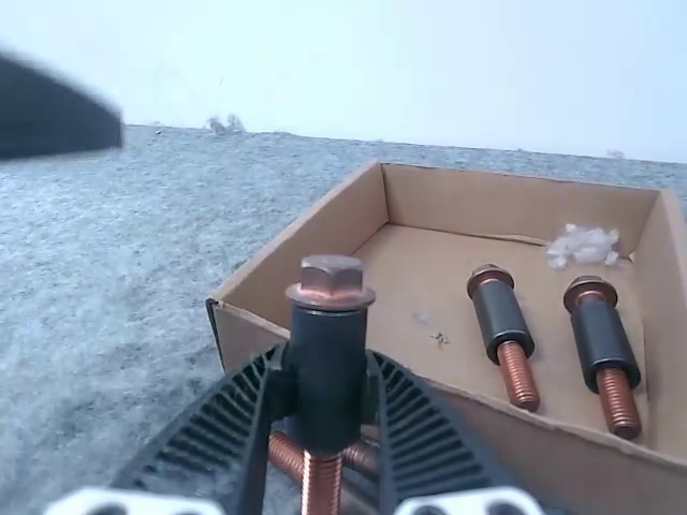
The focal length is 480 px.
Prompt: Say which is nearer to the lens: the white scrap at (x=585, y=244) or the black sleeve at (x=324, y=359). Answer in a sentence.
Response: It looks like the black sleeve is nearer.

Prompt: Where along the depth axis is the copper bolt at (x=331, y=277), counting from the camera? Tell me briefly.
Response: 107 mm or so.

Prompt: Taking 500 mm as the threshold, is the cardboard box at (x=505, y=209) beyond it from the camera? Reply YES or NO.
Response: NO

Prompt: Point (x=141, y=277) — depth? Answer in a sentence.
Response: The camera is 275 mm from point (x=141, y=277).

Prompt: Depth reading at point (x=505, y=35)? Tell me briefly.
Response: Around 373 mm.

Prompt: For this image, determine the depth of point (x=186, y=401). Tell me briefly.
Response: About 190 mm.

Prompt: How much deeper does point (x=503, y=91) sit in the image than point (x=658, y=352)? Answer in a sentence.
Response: Depth difference is 218 mm.

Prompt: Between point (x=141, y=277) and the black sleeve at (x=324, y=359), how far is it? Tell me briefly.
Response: Best guess: 201 mm.

